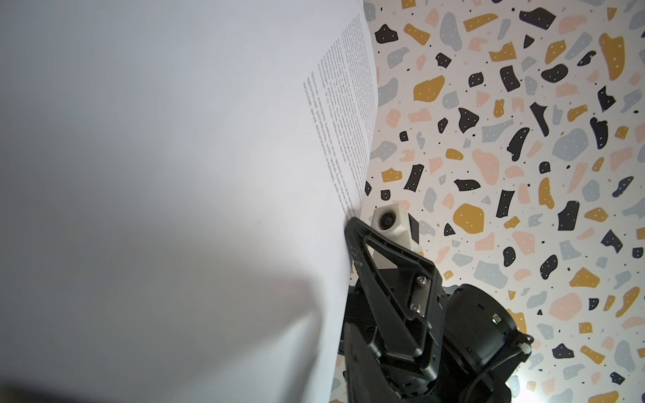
I'd like to know which is nearer the camera: pixel (409,356) or pixel (318,178). pixel (318,178)
What's the distance to pixel (309,379) from the camera position? 95 millimeters
what's the real distance pixel (571,69) to pixel (551,35) 67 millimeters
Please tell me the depth of pixel (543,233) as seen from the camera. 452 millimeters
